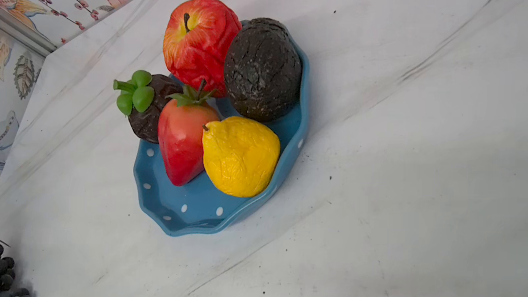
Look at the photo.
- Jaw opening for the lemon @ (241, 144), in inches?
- About 2 inches, judging by the image.
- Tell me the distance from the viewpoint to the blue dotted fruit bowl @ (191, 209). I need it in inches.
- Roughly 12 inches from the viewpoint.
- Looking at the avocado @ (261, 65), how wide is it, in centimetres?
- About 6 centimetres.
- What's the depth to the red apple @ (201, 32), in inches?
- The depth is 10 inches.
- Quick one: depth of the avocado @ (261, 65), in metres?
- Roughly 0.23 metres from the viewpoint.
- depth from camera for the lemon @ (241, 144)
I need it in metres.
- Around 0.23 metres.
